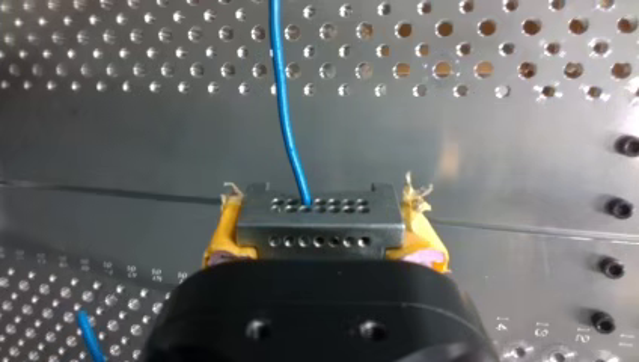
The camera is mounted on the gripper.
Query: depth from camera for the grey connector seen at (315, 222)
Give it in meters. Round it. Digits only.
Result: 0.11
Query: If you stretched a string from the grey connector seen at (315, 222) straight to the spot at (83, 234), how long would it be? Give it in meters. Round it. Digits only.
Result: 0.27
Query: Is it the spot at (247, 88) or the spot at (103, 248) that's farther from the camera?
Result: spot at (103, 248)
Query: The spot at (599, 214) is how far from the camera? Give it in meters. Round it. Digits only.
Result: 0.22
